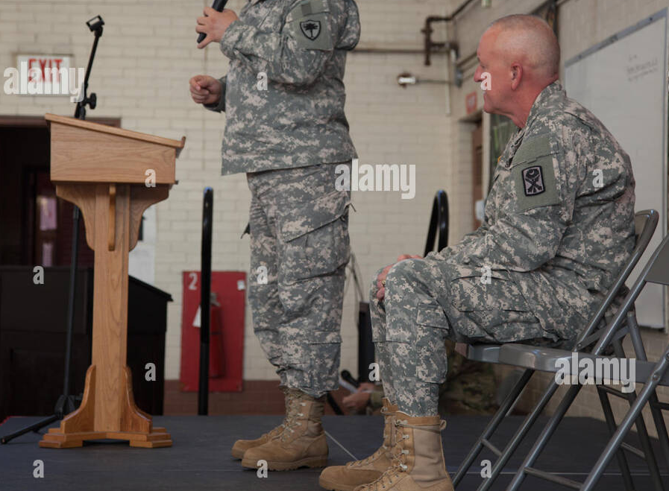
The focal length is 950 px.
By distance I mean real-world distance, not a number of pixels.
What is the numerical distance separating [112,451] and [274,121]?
1.10m

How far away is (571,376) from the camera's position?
185cm

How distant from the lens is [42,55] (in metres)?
7.10

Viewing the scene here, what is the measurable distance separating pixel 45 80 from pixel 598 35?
4.24 metres

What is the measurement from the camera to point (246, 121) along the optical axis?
2.72 meters

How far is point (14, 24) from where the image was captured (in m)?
7.13

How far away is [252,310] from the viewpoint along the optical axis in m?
2.79

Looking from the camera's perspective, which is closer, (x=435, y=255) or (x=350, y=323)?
(x=435, y=255)

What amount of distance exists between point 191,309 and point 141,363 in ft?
8.89

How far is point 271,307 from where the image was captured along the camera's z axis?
275 cm

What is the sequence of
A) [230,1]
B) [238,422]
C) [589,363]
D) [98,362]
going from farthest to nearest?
[230,1]
[238,422]
[98,362]
[589,363]

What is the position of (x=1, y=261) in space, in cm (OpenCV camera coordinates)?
(-283, 14, 823)

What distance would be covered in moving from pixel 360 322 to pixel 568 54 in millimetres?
2037

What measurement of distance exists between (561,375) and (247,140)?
125 cm

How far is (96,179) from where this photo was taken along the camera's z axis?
2949 millimetres

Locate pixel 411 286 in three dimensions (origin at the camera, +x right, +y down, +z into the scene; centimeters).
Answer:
(16, 9, 202)

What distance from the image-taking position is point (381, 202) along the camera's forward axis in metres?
7.28

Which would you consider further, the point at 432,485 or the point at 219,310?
the point at 219,310

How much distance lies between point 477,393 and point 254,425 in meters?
1.33

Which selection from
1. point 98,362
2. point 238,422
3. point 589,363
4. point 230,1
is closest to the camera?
point 589,363

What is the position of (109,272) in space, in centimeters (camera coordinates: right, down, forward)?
(-71, 8, 303)

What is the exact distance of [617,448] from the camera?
72.5 inches

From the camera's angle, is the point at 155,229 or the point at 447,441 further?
the point at 155,229
